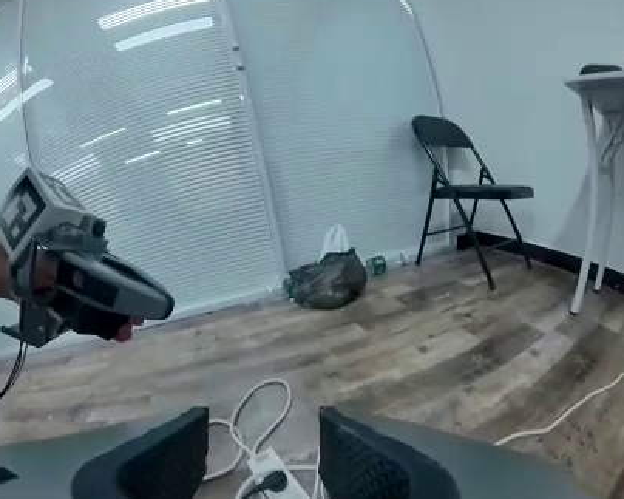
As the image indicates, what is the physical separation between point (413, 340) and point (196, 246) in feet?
3.189

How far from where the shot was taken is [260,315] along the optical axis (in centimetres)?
94.3

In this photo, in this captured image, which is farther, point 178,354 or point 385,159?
point 385,159

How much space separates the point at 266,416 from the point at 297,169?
1026mm

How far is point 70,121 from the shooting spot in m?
0.711

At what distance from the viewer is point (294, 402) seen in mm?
486

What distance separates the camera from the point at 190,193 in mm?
979

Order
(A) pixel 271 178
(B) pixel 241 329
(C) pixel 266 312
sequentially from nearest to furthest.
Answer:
1. (B) pixel 241 329
2. (C) pixel 266 312
3. (A) pixel 271 178

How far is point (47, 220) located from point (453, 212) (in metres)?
1.751

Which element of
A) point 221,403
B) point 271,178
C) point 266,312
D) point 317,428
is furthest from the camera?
point 271,178

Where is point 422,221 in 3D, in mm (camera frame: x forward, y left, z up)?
(1408, -663, 177)

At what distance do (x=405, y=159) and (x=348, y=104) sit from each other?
0.425m

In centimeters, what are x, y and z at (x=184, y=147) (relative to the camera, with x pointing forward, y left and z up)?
(93.5, 54.8, 48.4)

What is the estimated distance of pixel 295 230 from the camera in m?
1.173

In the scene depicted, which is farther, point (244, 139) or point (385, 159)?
point (385, 159)

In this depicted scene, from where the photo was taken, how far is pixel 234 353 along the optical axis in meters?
0.702

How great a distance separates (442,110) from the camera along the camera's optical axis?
1313 millimetres

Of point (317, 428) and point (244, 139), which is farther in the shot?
point (244, 139)

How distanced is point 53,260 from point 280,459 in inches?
17.72

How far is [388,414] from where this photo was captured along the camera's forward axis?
431mm

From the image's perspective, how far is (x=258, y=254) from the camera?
1.121 m

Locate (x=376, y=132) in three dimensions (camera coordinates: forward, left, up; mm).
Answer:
(1212, -346, 614)

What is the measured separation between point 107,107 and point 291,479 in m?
1.496
